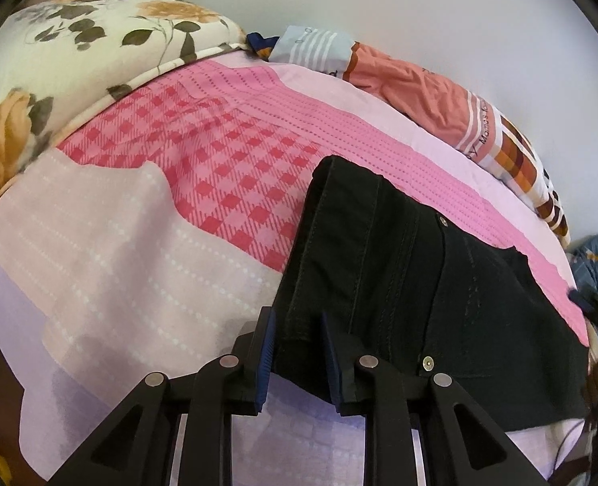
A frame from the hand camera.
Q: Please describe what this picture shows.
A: A two-fingered gripper is positioned over a bed, near a folded black garment with metal buttons, with patterned pillows or cushions along the far side.
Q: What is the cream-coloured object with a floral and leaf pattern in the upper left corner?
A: It appears to be a pillow in a floral cover.
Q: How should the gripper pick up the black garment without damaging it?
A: It should pinch a fold of the fabric gently and lift slowly, avoiding pulling on the buttons.
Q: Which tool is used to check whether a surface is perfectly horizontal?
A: A spirit level.
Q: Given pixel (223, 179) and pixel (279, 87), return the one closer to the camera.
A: Pixel (223, 179), I think.
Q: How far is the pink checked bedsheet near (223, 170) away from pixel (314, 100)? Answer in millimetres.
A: That's roughly 220 millimeters.
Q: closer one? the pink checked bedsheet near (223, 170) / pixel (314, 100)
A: The nearer one is the pink checked bedsheet near (223, 170).
